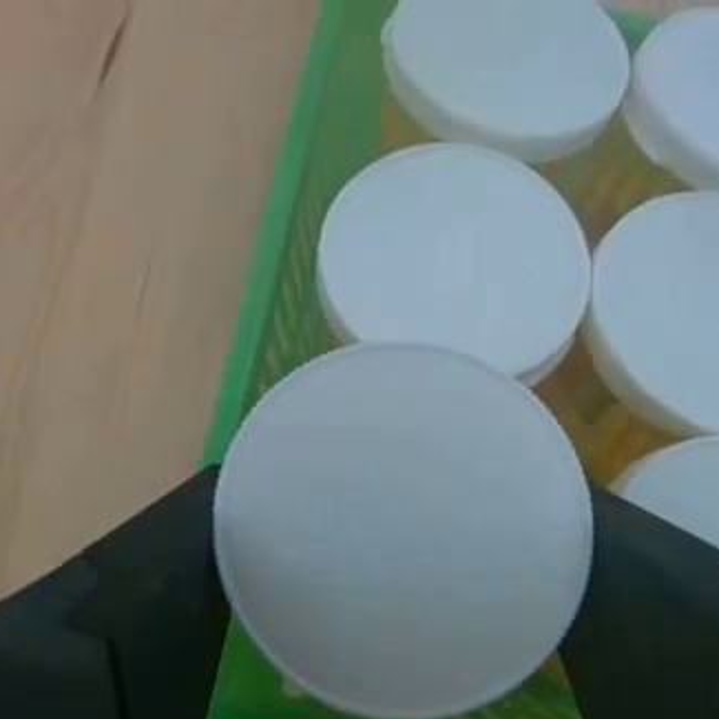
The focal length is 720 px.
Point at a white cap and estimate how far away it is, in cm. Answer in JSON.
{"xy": [405, 532], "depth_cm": 8.6}
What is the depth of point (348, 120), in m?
0.138
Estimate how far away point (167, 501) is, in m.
0.094
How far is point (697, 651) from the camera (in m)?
0.065
